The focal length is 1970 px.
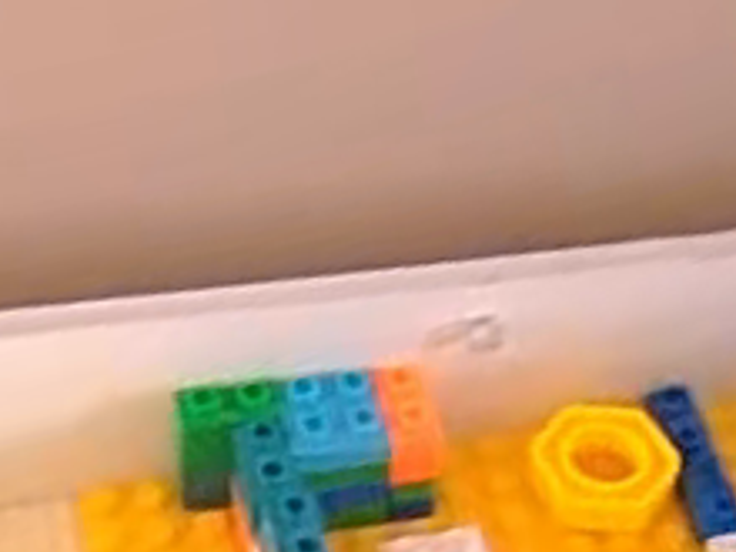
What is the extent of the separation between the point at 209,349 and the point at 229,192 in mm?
550

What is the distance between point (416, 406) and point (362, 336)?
0.092 ft

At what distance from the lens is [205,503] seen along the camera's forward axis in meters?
0.631

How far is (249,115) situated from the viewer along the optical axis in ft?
3.792

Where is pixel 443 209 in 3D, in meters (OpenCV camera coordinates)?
(0.049, -0.044, 1.291)

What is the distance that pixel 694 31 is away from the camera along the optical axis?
4.006 feet

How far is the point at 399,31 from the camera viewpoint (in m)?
1.209

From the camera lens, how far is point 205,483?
0.626m

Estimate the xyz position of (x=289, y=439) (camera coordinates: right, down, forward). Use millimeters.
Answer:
(-24, 50, 601)

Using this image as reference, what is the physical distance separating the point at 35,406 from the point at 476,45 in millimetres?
654

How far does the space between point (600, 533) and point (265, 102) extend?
0.582m

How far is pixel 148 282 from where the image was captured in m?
1.181

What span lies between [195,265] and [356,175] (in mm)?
119

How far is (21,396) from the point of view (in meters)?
0.635

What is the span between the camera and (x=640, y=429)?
64.5 centimetres

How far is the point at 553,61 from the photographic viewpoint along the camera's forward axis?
4.054 ft

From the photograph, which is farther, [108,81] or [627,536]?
[108,81]

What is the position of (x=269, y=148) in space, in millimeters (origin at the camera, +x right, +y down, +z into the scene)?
(-59, -77, 1198)

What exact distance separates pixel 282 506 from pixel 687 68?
2.370ft
